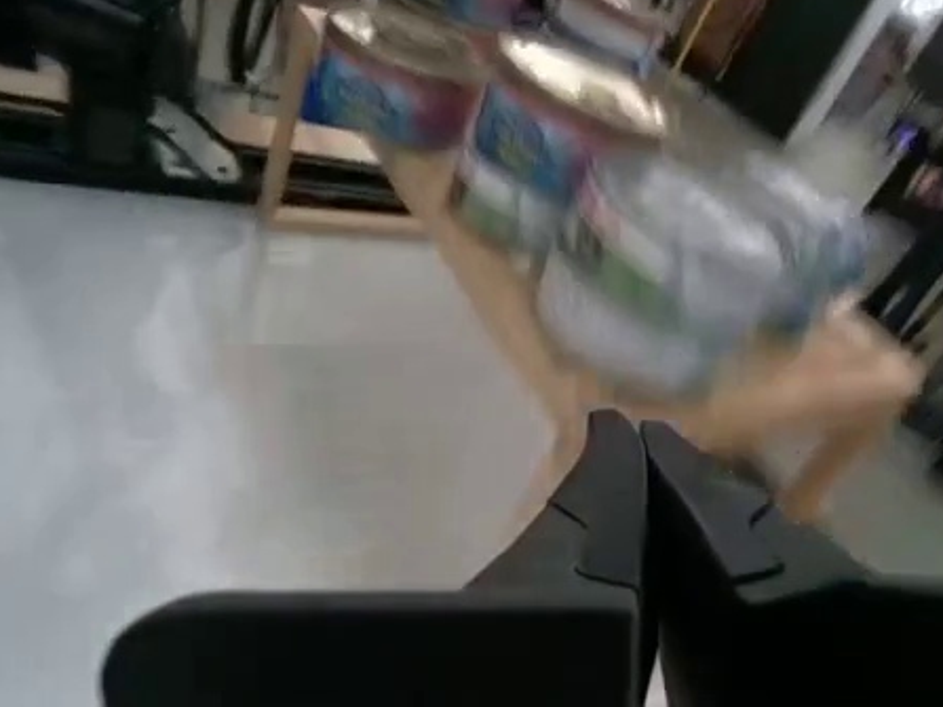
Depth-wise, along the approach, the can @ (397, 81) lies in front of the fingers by 24.4 cm.
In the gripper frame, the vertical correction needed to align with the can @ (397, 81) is 5.2 cm up.
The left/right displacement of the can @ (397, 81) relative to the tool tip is 9.4 cm left.
